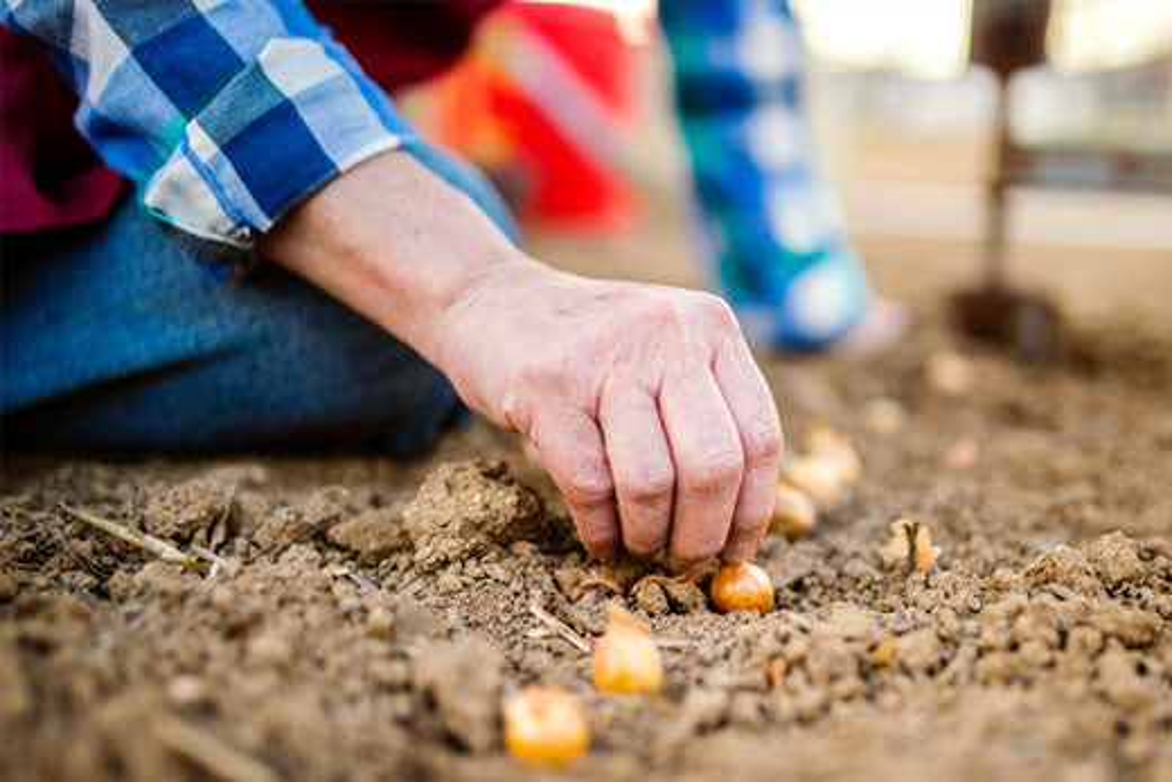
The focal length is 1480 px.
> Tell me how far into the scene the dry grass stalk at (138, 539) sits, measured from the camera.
0.545 m
